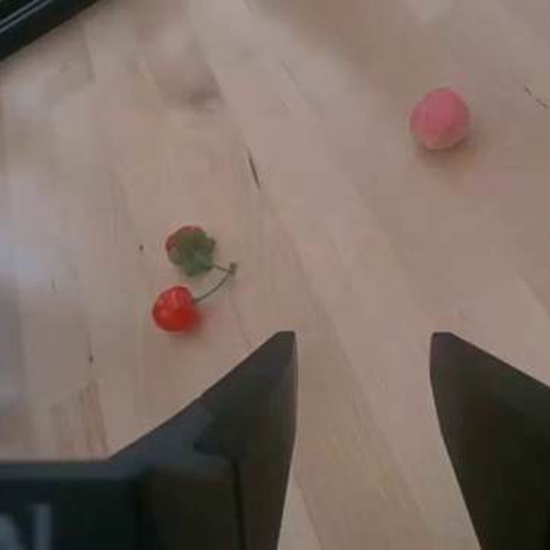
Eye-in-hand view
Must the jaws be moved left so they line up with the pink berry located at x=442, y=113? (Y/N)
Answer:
N
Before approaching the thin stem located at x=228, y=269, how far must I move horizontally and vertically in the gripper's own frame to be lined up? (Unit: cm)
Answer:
left: 7.2 centimeters / down: 4.4 centimeters
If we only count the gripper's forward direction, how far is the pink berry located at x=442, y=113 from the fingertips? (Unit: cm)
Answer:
18.3 centimeters
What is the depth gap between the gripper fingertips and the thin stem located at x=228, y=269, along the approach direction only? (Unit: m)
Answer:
0.183 meters
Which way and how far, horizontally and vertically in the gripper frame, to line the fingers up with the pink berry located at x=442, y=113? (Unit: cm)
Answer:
right: 4.9 centimeters / up: 4.5 centimeters
